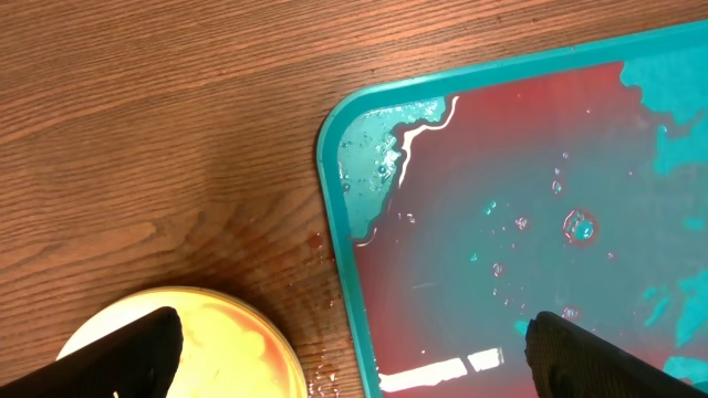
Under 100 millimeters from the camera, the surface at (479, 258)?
no

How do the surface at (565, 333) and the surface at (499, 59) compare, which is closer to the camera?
the surface at (565, 333)

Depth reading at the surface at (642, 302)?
about 292 millimeters

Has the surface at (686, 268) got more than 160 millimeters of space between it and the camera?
yes

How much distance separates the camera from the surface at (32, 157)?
about 266 millimeters

